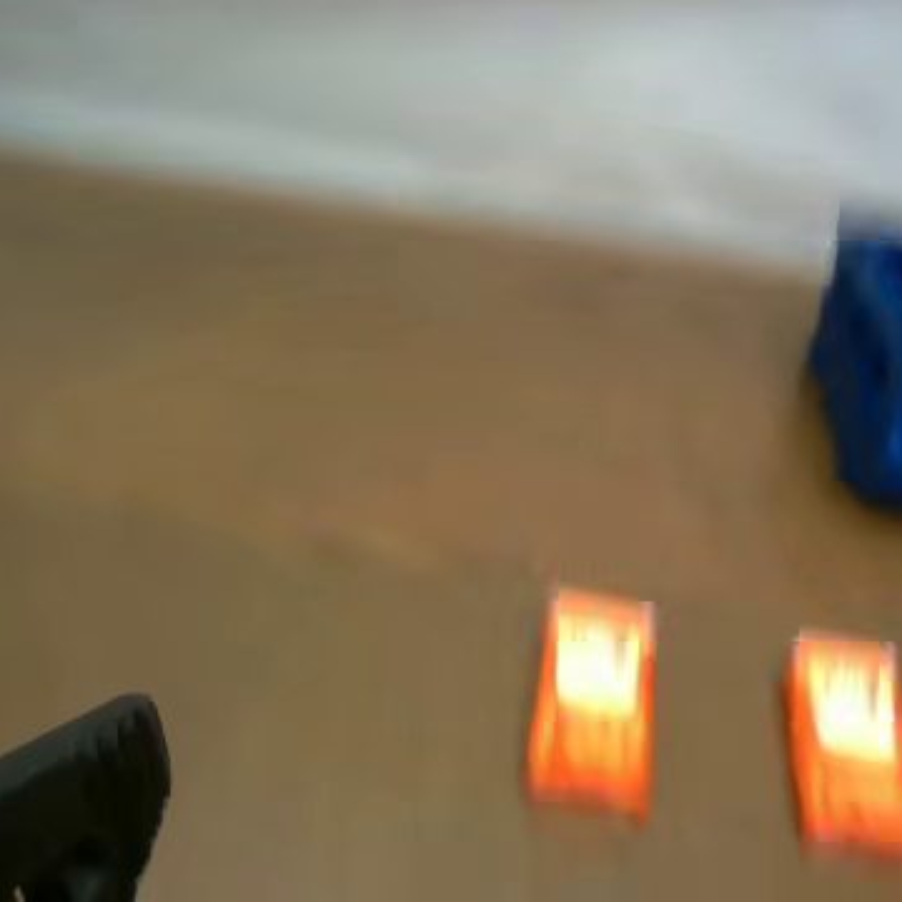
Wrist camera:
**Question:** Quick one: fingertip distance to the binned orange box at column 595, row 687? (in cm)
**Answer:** 17.1 cm

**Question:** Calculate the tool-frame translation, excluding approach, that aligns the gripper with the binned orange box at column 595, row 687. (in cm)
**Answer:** right: 0.9 cm, down: 11.0 cm

